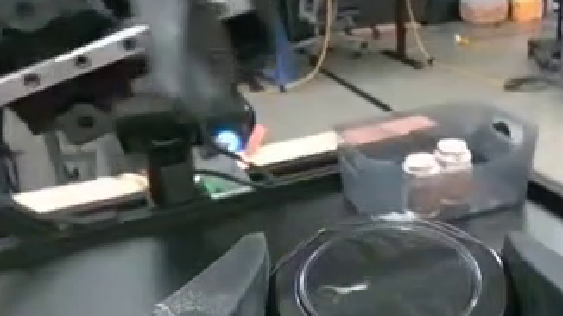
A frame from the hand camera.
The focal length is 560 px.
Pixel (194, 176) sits 25in from the camera.
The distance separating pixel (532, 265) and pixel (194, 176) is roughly 23in.
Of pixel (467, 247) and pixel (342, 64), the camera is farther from pixel (342, 64).
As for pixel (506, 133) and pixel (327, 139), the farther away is pixel (327, 139).
